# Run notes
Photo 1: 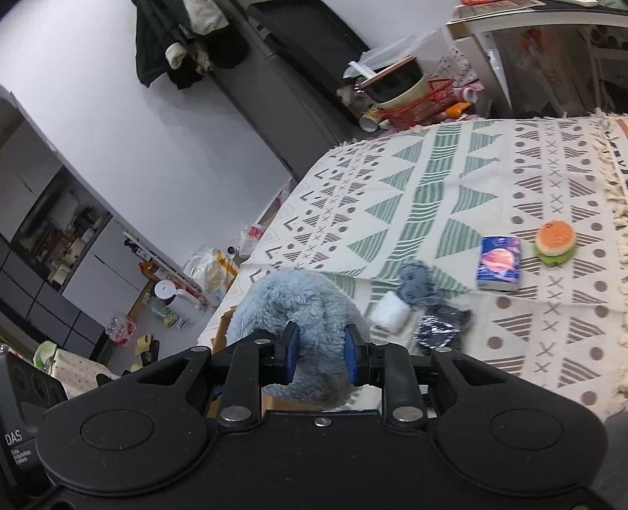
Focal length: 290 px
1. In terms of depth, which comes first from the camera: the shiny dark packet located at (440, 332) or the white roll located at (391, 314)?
The shiny dark packet
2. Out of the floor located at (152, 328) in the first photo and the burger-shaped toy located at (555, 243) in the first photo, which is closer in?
The burger-shaped toy
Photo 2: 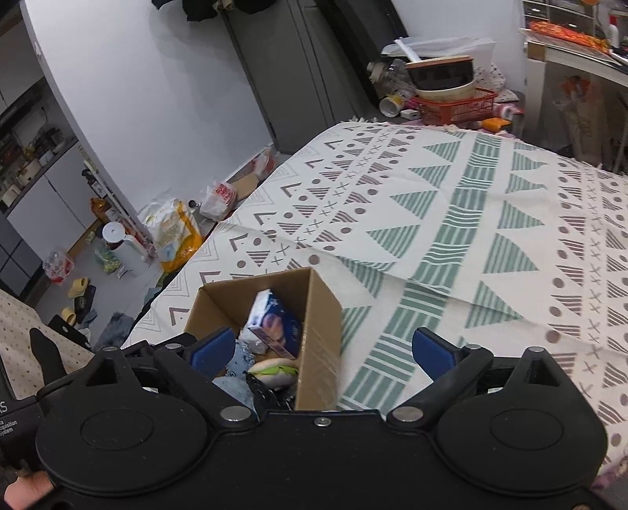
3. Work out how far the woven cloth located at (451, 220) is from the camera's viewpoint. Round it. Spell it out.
Thirty-nine centimetres
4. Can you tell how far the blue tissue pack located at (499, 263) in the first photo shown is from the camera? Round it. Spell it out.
Twenty-nine centimetres
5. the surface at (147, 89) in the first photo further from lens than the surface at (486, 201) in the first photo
Yes
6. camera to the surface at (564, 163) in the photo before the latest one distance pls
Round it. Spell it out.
Thirty-two centimetres
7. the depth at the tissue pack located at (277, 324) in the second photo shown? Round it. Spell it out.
Thirty centimetres
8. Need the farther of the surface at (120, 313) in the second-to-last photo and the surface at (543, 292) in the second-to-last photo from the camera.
The surface at (120, 313) in the second-to-last photo
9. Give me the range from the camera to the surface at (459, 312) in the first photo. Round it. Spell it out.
Twenty-nine centimetres
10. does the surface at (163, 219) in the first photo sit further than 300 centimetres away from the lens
No
